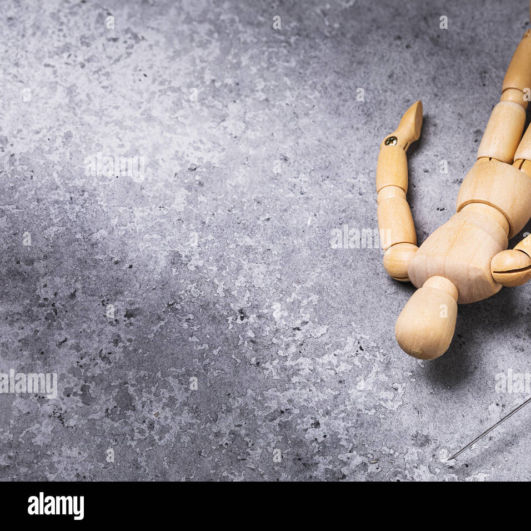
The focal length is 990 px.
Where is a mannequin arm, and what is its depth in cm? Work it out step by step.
Pixel: (396, 195)
Endpoints: (394, 277), (409, 107)
Span in pixels = √((409 − 394)² + (277 − 107)²) = 171 px
Physical span ≈ 4.9 cm
Depth = focal length × physical span / span in pixels = 990 × 4.9 / 171 = 28.4 cm
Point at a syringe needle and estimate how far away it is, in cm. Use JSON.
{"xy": [505, 417], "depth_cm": 26.0}
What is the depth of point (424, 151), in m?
0.302
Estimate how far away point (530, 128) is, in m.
0.278
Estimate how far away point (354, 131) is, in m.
0.304
